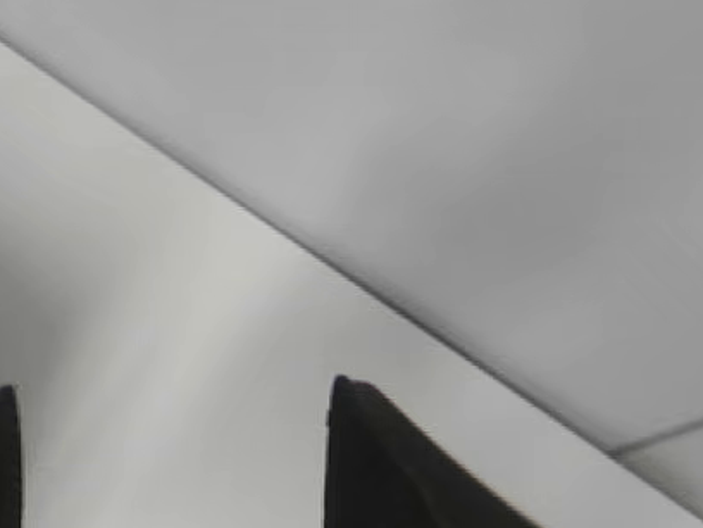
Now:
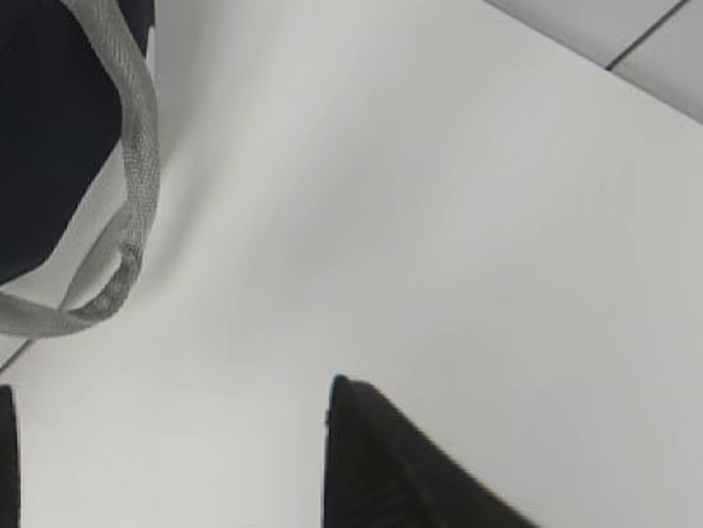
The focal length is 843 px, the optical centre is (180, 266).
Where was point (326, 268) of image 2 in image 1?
out of view
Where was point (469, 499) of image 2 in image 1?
on the gripper
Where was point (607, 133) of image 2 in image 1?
out of view
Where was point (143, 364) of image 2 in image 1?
out of view
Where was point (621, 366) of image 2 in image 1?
out of view
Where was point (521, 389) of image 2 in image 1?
out of view
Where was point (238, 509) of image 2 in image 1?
out of view
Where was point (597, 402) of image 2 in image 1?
out of view
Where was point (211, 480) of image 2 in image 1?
out of view
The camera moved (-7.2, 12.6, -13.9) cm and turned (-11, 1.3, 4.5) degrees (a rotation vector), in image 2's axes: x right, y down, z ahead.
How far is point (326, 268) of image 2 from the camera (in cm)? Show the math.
Match in image 1: out of view, so can't triangulate
Depth ≈ 47.0 cm
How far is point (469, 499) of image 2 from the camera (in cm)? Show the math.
Match in image 1: it moves with the camera, so can't triangulate
Depth ≈ 8.7 cm
